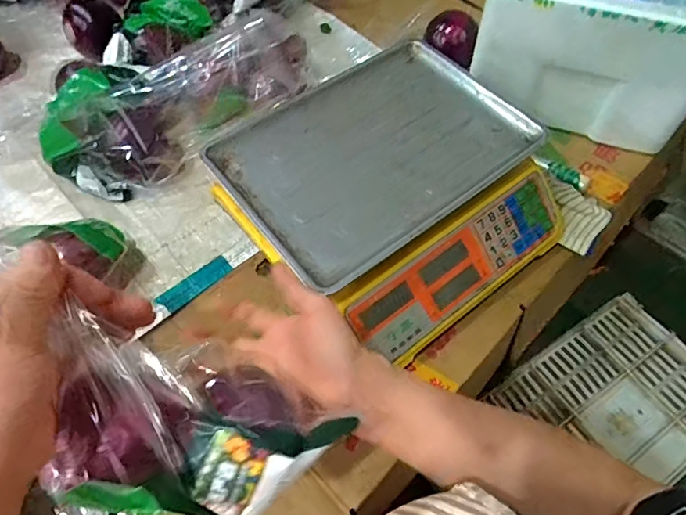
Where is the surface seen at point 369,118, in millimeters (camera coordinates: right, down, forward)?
(31, -163, 556)

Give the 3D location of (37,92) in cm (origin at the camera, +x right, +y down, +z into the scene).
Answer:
(-44.5, -23.9, 69.5)

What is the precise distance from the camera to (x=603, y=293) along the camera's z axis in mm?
1219

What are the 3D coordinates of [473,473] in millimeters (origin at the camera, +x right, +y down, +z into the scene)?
(89, 146, 322)

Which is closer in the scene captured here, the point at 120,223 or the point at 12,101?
the point at 120,223

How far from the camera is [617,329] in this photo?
773 millimetres

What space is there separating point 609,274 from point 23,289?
131.7cm

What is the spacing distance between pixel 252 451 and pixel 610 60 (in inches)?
22.16

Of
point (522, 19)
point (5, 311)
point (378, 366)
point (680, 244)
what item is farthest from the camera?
point (680, 244)

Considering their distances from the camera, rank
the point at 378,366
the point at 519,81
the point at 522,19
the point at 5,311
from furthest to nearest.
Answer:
the point at 519,81
the point at 522,19
the point at 378,366
the point at 5,311

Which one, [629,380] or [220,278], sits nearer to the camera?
[220,278]

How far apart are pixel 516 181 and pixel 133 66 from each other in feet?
1.70

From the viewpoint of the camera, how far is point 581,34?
0.53 metres

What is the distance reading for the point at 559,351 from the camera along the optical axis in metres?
0.77

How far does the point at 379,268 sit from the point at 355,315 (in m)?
0.05

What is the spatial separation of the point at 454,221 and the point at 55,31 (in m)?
0.72

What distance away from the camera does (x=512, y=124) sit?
0.53m

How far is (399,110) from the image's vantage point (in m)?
0.56

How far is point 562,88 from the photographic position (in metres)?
0.60

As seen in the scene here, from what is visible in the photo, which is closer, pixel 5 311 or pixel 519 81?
pixel 5 311

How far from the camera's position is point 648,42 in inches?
19.42

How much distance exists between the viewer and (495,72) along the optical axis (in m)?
0.61

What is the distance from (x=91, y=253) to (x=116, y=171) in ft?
0.39
